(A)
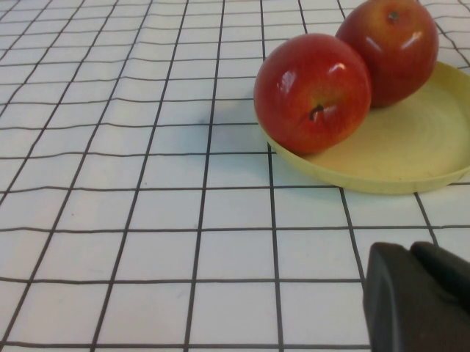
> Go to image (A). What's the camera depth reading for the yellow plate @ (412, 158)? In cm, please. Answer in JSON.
{"estimate_cm": 32.7}
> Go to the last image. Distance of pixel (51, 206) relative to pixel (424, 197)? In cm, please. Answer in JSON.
{"estimate_cm": 25.7}
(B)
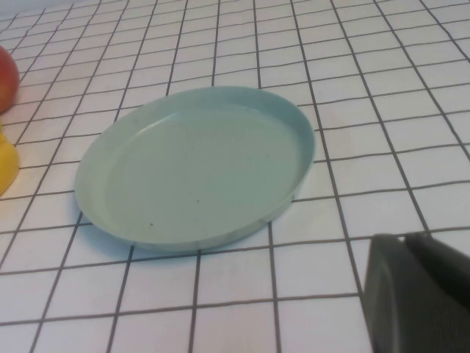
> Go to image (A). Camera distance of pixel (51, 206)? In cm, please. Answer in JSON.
{"estimate_cm": 31.6}
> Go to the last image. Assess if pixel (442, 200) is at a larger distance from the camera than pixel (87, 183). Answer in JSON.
{"estimate": false}
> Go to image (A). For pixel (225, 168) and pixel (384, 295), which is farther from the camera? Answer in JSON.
{"estimate": "pixel (225, 168)"}
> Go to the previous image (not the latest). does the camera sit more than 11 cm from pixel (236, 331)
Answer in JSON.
{"estimate": true}
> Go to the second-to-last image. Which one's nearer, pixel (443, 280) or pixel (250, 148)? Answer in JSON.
{"estimate": "pixel (443, 280)"}
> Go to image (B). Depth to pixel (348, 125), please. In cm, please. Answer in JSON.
{"estimate_cm": 40.7}
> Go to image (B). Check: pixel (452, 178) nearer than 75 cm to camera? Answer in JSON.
{"estimate": true}
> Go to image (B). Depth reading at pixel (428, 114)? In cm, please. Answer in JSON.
{"estimate_cm": 40.1}
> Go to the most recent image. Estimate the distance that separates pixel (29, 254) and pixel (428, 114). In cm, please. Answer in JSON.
{"estimate_cm": 35.5}
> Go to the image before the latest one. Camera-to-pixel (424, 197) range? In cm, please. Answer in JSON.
{"estimate_cm": 30.0}
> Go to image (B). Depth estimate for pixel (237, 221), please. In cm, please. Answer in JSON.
{"estimate_cm": 32.9}
